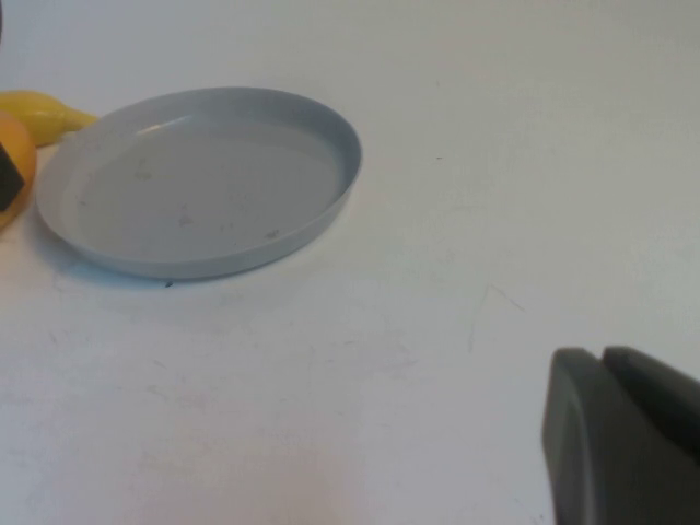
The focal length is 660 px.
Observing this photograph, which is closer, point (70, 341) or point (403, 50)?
point (70, 341)

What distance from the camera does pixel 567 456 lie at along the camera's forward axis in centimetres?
8.3

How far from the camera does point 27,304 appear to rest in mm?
343

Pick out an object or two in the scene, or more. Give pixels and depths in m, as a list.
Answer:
- grey-blue plate (198, 181): 0.419 m

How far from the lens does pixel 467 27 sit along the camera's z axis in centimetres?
60.9

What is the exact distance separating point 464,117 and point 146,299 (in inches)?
10.48

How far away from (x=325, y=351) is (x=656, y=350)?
0.15m

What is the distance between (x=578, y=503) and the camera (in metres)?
0.07

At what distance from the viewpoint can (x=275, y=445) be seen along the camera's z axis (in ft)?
0.90

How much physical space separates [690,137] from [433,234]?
21.1 centimetres

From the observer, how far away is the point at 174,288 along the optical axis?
1.148 feet

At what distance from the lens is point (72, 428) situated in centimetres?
28.5

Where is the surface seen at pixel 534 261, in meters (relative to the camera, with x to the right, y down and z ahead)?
(0.101, -0.008, 0.359)

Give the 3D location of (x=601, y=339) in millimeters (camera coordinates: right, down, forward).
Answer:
(120, 30, 316)

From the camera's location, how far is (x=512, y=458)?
26.8 cm

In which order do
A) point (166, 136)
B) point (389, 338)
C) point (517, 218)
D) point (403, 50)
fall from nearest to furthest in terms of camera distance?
point (389, 338) < point (517, 218) < point (166, 136) < point (403, 50)

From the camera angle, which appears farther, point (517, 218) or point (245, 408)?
point (517, 218)

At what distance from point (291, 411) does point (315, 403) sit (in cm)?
1.1
